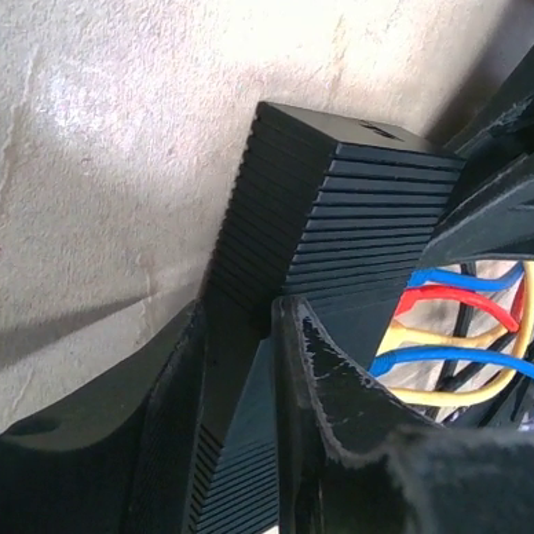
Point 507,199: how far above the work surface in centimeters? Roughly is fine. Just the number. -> 4
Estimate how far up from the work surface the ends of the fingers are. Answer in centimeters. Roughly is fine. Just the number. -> 2
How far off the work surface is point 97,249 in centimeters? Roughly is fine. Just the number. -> 0
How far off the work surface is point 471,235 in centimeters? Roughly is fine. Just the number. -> 3
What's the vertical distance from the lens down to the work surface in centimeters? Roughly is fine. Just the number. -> 11
